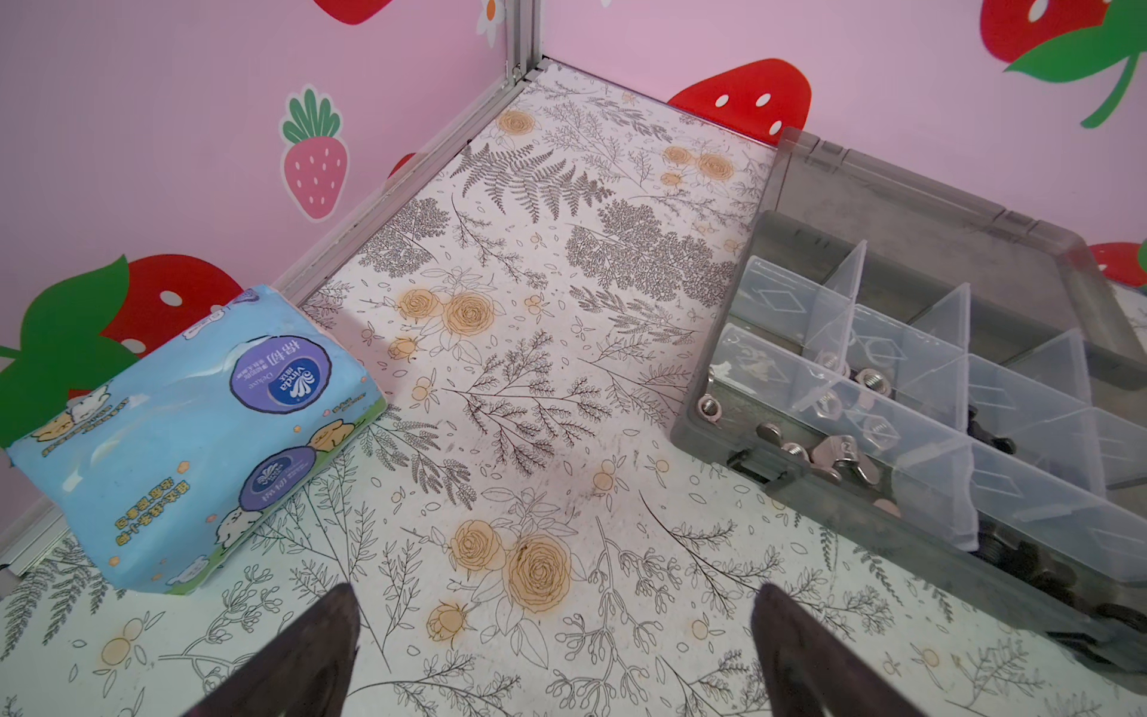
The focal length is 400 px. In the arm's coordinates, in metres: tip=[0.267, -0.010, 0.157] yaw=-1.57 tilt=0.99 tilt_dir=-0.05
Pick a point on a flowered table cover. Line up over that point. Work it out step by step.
Flowered table cover: at (555, 561)
Where the gripper would land: (531, 616)
Error right in the picture ≈ 0.013 m
Error up in the picture ≈ 0.027 m
Picture right, in the arm's axes = (cos(yaw), sin(yaw)) = (cos(-1.57), sin(-1.57)) = (0.001, -1.000)
Picture up, in the arm's axes = (-sin(yaw), cos(yaw)) = (1.000, 0.001)
Move = error right × picture right + error up × picture up = 0.013 × (0.001, -1.000) + 0.027 × (1.000, 0.001) = (0.027, -0.013) m
Goal = tip + move = (0.267, -0.010) + (0.027, -0.013) = (0.294, -0.023) m
Distance to move = √(0.027² + (-0.013)²) = 0.030 m
Already lined up (within 0.02 m)? 0.030 ≥ 0.02, so no
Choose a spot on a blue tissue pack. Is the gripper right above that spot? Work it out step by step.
Blue tissue pack: at (169, 461)
Where the gripper would land: (531, 616)
Error right in the picture ≈ -0.172 m
Error up in the picture ≈ 0.059 m
Picture right, in the arm's axes = (cos(yaw), sin(yaw)) = (cos(-1.57), sin(-1.57)) = (0.001, -1.000)
Picture up, in the arm's axes = (-sin(yaw), cos(yaw)) = (1.000, 0.001)
Move = error right × picture right + error up × picture up = -0.172 × (0.001, -1.000) + 0.059 × (1.000, 0.001) = (0.059, 0.172) m
Goal = tip + move = (0.267, -0.010) + (0.059, 0.172) = (0.326, 0.162) m
Distance to move = √(0.059² + 0.172²) = 0.182 m
Lined up (within 0.02 m)? 0.182 ≥ 0.02, so no
